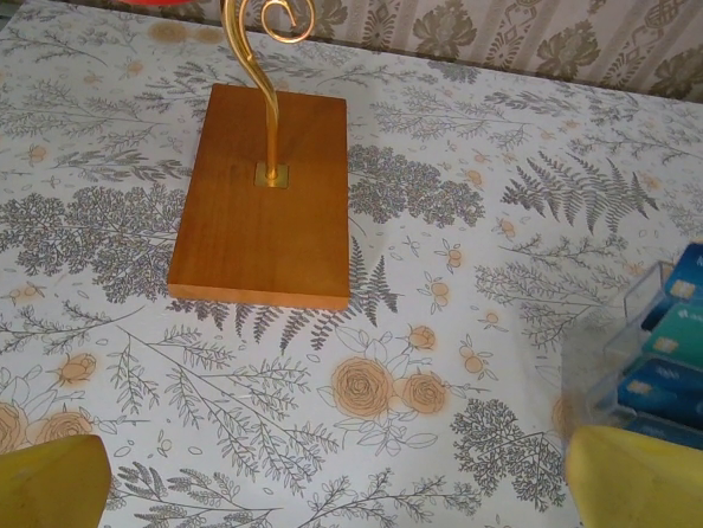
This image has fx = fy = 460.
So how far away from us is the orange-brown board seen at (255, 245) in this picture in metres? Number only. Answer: 0.322
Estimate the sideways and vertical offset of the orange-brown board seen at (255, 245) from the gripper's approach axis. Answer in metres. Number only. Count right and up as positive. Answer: [-0.054, -0.044]
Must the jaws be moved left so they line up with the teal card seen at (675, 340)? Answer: no
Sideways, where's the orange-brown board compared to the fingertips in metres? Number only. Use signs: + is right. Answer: -0.054
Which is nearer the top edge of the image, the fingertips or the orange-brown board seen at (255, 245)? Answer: the orange-brown board seen at (255, 245)
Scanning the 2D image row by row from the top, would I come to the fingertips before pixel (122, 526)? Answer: yes
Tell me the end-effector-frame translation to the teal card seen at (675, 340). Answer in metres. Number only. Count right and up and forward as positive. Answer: [0.189, -0.066, 0.145]
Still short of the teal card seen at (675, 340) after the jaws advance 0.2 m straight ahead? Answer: no
